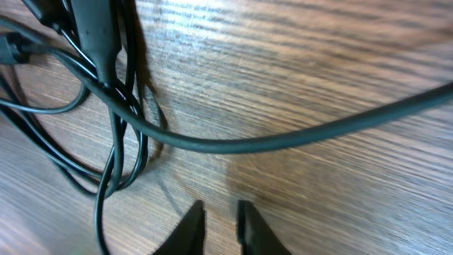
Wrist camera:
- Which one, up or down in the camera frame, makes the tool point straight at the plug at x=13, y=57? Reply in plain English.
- Camera frame says up.
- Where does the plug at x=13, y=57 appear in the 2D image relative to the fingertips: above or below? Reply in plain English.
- The plug at x=13, y=57 appears above the fingertips in the 2D image.
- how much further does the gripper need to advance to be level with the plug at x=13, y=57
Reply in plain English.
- Estimated 4.4 centimetres.
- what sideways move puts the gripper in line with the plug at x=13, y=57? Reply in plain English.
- 10.4 centimetres left.
